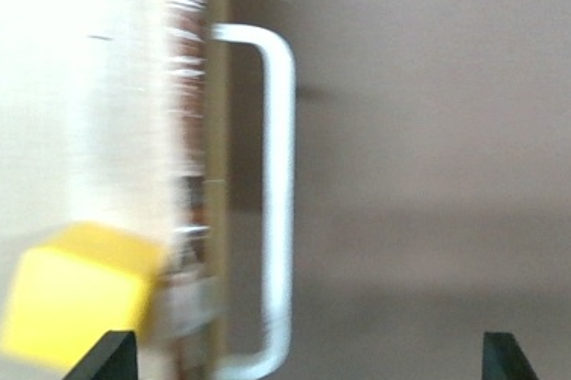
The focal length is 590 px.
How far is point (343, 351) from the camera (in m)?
0.421
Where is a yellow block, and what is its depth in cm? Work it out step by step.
Location: (82, 283)
Endpoints: (60, 369), (102, 226)
Apparent span = √((102 − 60)² + (369 − 226)²) = 149 px
True span ≈ 6.5 cm
Depth = focal length × true span / apparent span = 590 × 6.5 / 149 = 25.7 cm
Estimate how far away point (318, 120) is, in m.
0.404
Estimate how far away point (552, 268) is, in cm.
41.6
